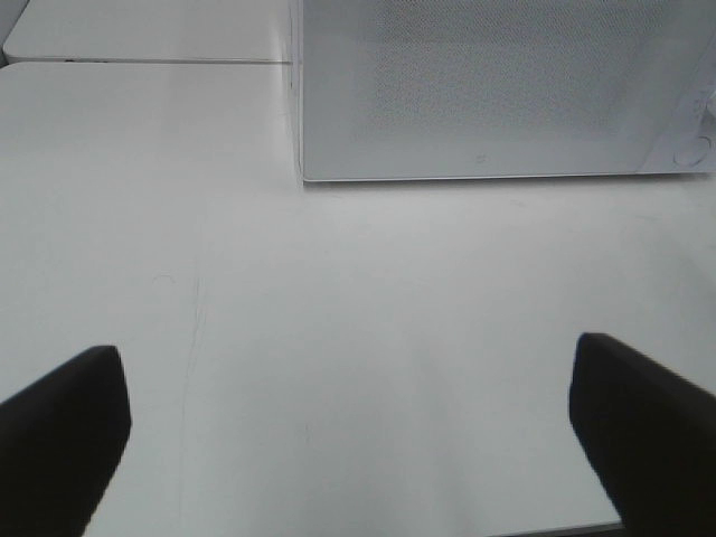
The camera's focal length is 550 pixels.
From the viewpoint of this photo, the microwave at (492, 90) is 0.484 m away.
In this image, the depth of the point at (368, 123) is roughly 0.492 m.
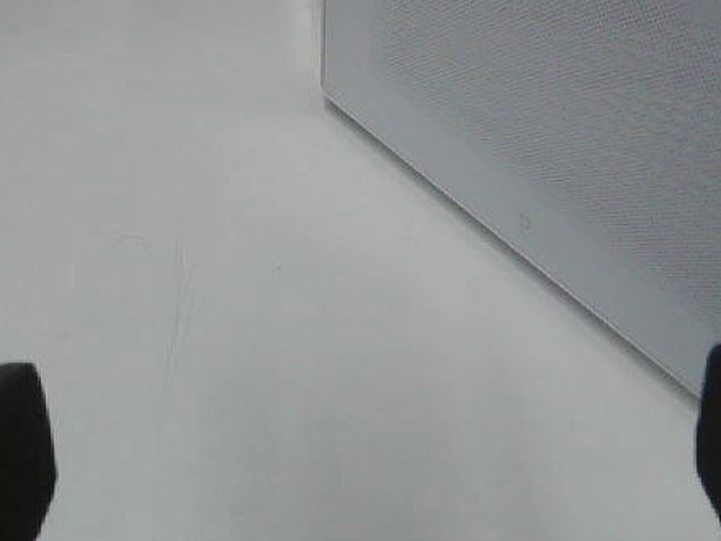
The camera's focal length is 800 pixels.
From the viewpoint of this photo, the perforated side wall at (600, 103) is 0.353 m away.
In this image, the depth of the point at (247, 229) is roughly 0.472 m.
